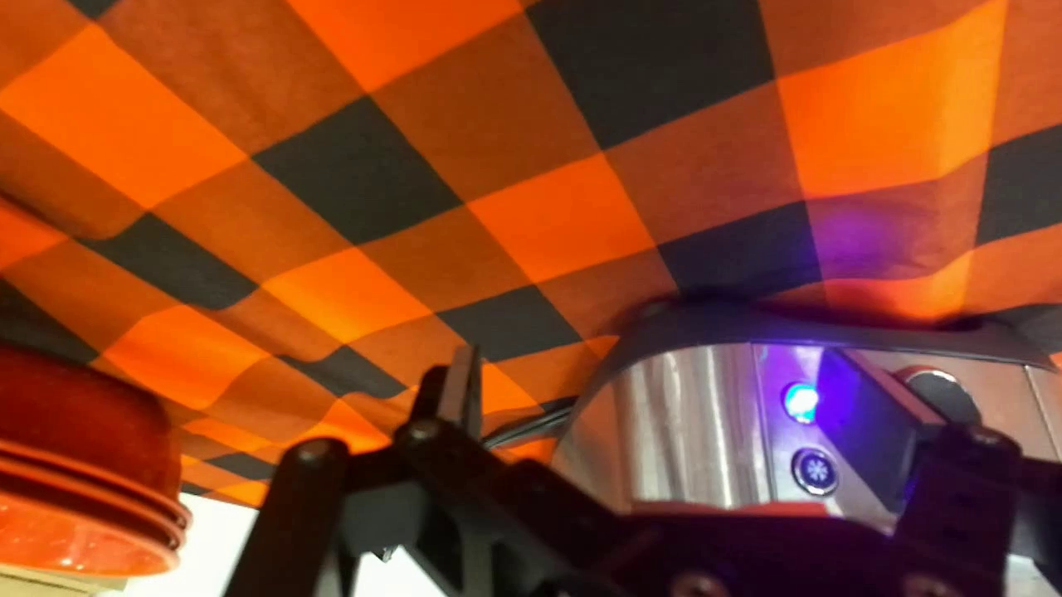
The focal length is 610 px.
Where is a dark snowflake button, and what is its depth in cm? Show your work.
Pixel: (816, 470)
Endpoints: (815, 448), (815, 494)
Size in pixels = 494 - 448 = 46 px
True size ≈ 1.1 cm
Depth = focal length × true size / size in pixels = 610 × 1.1 / 46 = 14.6 cm
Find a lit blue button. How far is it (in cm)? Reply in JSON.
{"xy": [801, 401], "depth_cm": 15.8}
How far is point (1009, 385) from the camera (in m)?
0.17
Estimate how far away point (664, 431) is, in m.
0.17
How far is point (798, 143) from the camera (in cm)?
13.5
